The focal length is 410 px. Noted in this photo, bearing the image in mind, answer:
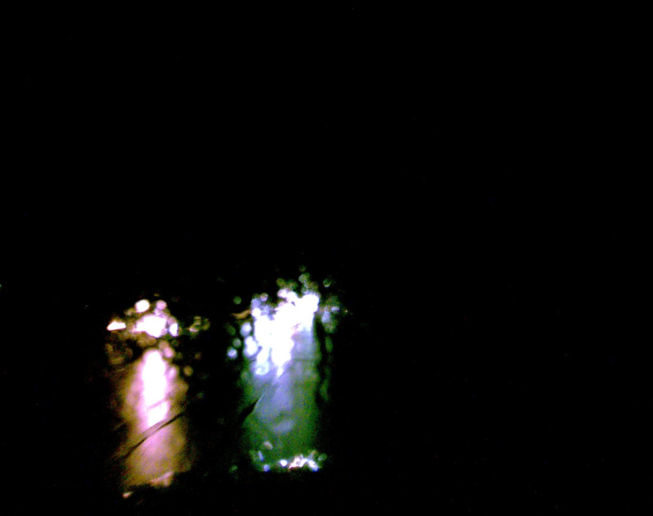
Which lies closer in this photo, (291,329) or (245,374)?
(245,374)

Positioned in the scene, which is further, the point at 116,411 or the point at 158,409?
the point at 158,409

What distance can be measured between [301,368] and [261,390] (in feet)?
8.60

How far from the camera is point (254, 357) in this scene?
1182 centimetres

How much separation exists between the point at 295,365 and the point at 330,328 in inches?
623

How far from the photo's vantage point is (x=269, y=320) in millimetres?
28157

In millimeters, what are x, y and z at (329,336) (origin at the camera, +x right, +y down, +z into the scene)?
(106, 3741, 19413)

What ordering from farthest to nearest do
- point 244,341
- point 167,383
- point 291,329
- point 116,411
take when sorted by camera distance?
point 291,329, point 244,341, point 167,383, point 116,411

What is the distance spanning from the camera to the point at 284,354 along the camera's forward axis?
12.5 m

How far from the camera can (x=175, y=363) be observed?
414 inches

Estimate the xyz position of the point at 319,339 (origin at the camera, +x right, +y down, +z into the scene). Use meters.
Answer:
(-0.35, 3.52, 17.55)

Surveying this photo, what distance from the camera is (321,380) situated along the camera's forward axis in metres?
8.07

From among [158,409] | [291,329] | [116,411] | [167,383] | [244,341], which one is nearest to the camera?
[116,411]

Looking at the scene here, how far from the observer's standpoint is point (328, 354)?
12.1 m

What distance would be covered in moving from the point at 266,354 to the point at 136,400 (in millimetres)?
6439

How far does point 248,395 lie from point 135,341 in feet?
32.6

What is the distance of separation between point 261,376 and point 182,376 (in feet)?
5.87

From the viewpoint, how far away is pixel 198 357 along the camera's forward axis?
11598mm

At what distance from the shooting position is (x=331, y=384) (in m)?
7.77

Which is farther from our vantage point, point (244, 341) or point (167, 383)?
point (244, 341)

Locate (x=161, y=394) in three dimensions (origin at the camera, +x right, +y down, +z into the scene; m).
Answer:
(-2.86, 2.35, 6.95)

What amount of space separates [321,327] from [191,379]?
64.7 ft

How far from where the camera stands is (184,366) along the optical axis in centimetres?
1002
